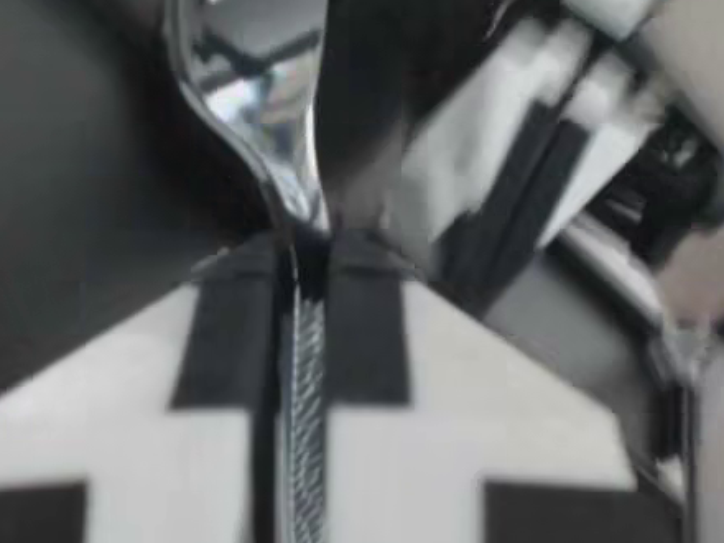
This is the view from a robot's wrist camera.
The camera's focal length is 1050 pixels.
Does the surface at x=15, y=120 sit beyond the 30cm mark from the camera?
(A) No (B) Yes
B
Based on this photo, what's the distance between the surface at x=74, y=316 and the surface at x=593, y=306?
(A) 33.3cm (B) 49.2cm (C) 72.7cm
B
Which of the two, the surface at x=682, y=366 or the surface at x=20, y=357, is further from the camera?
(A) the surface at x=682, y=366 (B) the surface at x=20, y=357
A
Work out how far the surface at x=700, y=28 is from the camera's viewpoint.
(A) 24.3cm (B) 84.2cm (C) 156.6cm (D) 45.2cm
B
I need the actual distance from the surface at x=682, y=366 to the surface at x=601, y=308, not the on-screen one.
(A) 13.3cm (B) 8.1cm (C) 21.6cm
B
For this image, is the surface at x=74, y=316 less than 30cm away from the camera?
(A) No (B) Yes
A
